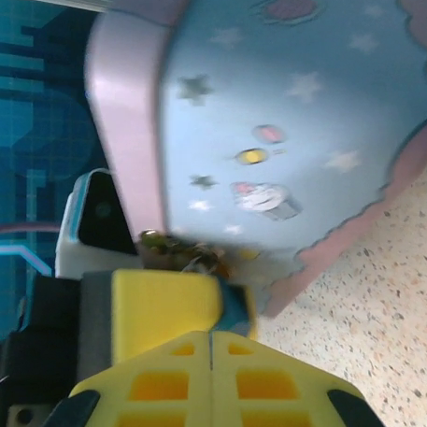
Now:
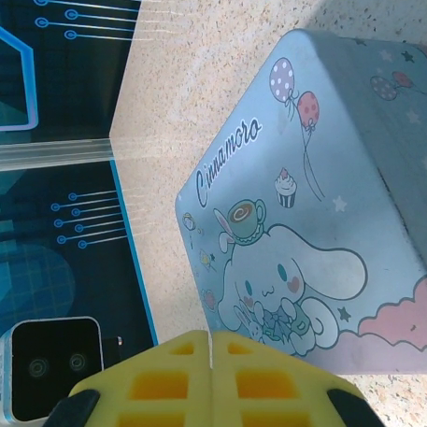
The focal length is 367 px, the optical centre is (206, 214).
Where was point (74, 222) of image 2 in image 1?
hidden
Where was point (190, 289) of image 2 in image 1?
hidden
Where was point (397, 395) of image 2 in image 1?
[369, 333]
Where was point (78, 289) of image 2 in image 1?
[96, 149]
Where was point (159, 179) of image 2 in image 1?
hidden
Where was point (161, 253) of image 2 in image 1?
hidden
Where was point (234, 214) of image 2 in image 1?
hidden
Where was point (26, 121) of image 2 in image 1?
out of view
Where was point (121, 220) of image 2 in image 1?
hidden
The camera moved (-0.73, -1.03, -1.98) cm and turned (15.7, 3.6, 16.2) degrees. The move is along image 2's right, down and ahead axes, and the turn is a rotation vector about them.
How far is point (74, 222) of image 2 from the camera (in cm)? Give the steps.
In image 1: hidden, so can't triangulate
Estimated depth ≈ 78.5 cm
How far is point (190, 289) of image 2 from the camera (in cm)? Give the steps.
In image 1: hidden, so can't triangulate
Estimated depth ≈ 48.8 cm
